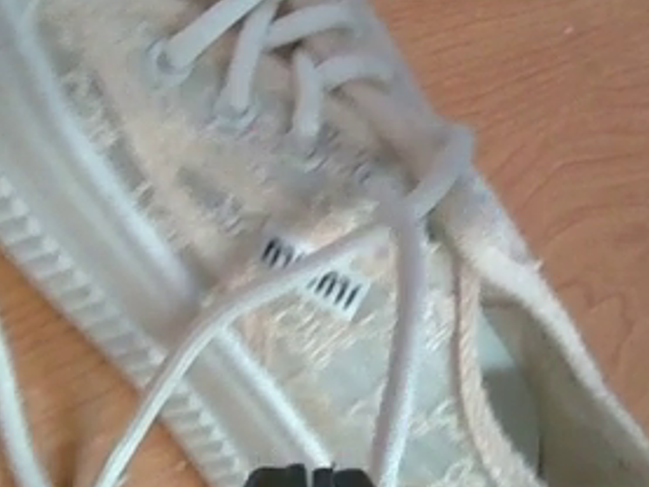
- which is nearer, the spot at pixel (380, 113) or the spot at pixel (497, 361)
A. the spot at pixel (497, 361)
B. the spot at pixel (380, 113)
- B
- Relative to the camera, is the spot at pixel (113, 29) nearer than the spot at pixel (350, 47)?
A. Yes
B. No
- A
- Does the spot at pixel (167, 45) fall at a range of less than 30 cm from the camera?
A. No
B. Yes
- B
- How far from the camera would you say the spot at pixel (387, 129) is?
A. 4.0 cm
B. 8.6 cm
C. 1.8 cm
D. 18.7 cm
- D
- What distance is the spot at pixel (312, 335) from the camera at?
A. 36.1 cm
B. 70.1 cm
C. 18.6 cm
- C
- Could you work out the distance between the spot at pixel (350, 47) and the spot at pixel (167, 45)?
A. 2.2 cm
B. 1.2 cm
C. 4.1 cm
- C
